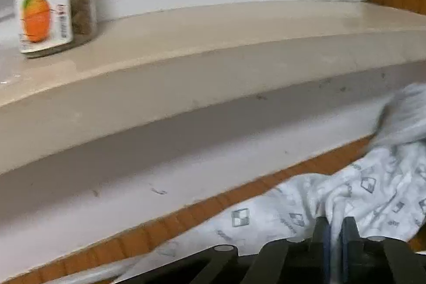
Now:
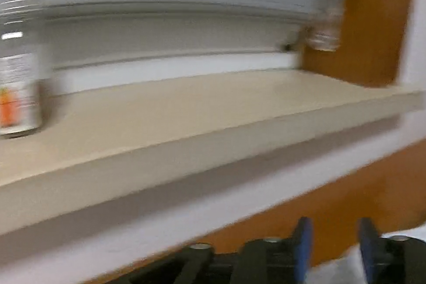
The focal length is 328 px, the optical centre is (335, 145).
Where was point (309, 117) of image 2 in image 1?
[394, 35]
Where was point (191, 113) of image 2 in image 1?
[266, 21]
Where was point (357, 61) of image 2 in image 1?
out of view
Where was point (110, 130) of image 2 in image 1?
[173, 33]
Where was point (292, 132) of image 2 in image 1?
[378, 48]
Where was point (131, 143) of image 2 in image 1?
[201, 41]
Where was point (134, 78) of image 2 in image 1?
out of view
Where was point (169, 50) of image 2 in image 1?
out of view
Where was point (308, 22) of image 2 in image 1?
out of view
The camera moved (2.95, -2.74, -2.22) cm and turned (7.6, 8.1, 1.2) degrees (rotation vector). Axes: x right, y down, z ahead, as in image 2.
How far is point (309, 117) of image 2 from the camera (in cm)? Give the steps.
In image 1: (394, 35)
Lens distortion: too large to triangulate
Estimated depth ≈ 25.9 cm
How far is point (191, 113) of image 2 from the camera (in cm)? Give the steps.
In image 1: (266, 21)
Lens distortion: too large to triangulate
Estimated depth ≈ 20.9 cm
